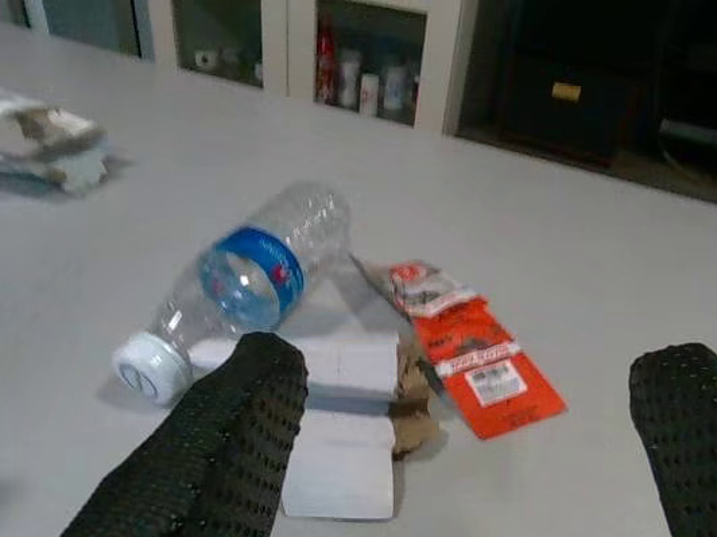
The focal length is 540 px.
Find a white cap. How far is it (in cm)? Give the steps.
Location: (148, 364)
Edge pixels: (133, 388), (173, 348)
Apparent size = sqrt((173 - 133)**2 + (388 - 348)**2) = 57 px
Actual size ~ 2.3 cm
Distance = focal length * actual size / apparent size = 540 * 2.3 / 57 = 21.8 cm
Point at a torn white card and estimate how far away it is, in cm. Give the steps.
Location: (340, 467)
Edge pixels: (337, 517), (339, 413)
Apparent size = sqrt((339 - 337)**2 + (517 - 413)**2) = 104 px
Actual size ~ 4.4 cm
Distance = focal length * actual size / apparent size = 540 * 4.4 / 104 = 22.8 cm
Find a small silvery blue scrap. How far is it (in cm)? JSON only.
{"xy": [51, 144], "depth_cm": 39.9}
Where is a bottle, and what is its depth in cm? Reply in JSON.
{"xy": [240, 288], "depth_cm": 26.2}
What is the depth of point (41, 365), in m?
0.252
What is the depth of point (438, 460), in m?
0.240
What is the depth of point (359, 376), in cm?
23.9
